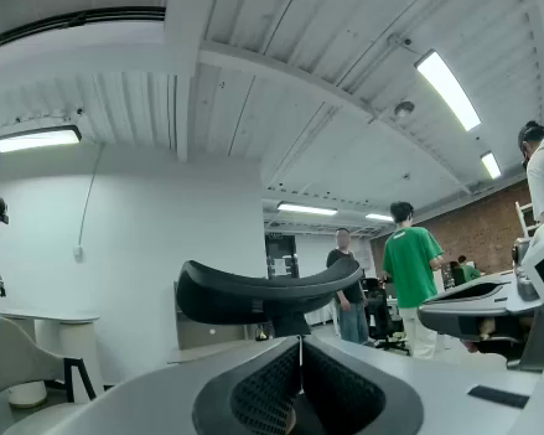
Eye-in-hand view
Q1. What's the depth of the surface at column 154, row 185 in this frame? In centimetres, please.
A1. about 193.0 centimetres

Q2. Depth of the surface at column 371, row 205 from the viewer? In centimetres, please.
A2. about 419.1 centimetres

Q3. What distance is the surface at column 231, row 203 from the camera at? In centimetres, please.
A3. about 217.7 centimetres

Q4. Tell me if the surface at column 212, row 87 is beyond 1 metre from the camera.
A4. yes

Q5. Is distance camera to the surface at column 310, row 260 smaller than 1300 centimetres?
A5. yes

